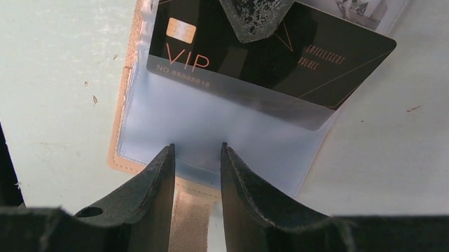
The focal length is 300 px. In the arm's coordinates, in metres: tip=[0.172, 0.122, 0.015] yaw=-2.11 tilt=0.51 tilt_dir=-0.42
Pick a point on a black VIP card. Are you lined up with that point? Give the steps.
Black VIP card: at (314, 61)
Where the gripper would land: (197, 146)
Offset right in the picture ≈ 0.048 m
Offset up in the picture ≈ 0.048 m
Picture right, in the arm's axes = (cos(yaw), sin(yaw)) = (cos(-2.11), sin(-2.11)) = (-0.513, -0.858)
Picture up, in the arm's axes = (-sin(yaw), cos(yaw)) = (0.858, -0.513)
Move = offset right × picture right + offset up × picture up = 0.048 × (-0.513, -0.858) + 0.048 × (0.858, -0.513) = (0.017, -0.066) m
Goal = tip + move = (0.172, 0.122) + (0.017, -0.066) = (0.189, 0.056) m
Length of the move = √(0.017² + (-0.066)²) = 0.068 m
Lined up (within 0.02 m)? 0.068 ≥ 0.02, so no
